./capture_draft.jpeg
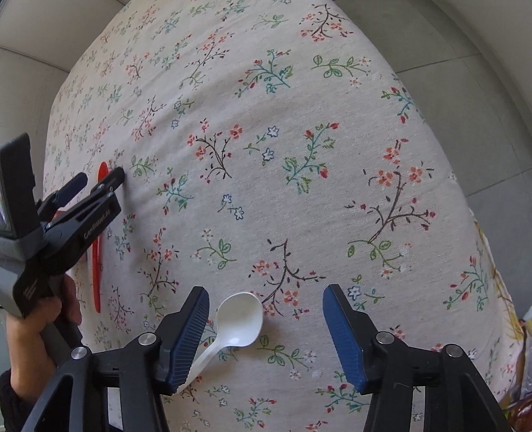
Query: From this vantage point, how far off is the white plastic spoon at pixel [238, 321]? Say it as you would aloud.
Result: Seventeen centimetres.
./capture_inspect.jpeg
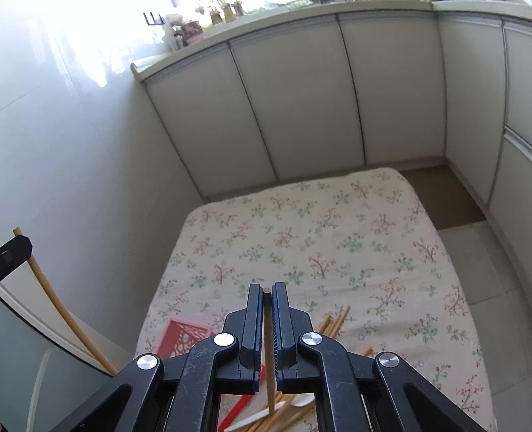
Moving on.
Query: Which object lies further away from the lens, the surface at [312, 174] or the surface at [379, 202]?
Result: The surface at [312, 174].
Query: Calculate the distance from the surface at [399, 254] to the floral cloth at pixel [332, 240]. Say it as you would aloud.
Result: Thirteen centimetres.
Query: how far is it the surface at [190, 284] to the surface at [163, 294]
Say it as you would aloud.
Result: Seven centimetres.
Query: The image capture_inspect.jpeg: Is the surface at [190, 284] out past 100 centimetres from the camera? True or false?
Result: False.
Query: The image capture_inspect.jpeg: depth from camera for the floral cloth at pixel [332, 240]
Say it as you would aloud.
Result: Forty-six centimetres.
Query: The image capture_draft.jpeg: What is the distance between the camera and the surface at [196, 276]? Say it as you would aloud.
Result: Nineteen centimetres.
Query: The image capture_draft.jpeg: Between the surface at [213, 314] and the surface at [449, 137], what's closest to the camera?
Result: The surface at [213, 314].
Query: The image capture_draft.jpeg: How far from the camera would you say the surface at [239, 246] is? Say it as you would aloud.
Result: Seventeen centimetres.
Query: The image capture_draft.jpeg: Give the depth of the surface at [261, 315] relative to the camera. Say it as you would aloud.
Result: Sixteen centimetres.
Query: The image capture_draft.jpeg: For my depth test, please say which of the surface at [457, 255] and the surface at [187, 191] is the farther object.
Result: The surface at [187, 191].
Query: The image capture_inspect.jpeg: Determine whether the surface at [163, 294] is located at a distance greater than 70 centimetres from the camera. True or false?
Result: False.
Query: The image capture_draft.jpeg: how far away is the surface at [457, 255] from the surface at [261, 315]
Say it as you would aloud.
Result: Fourteen centimetres.
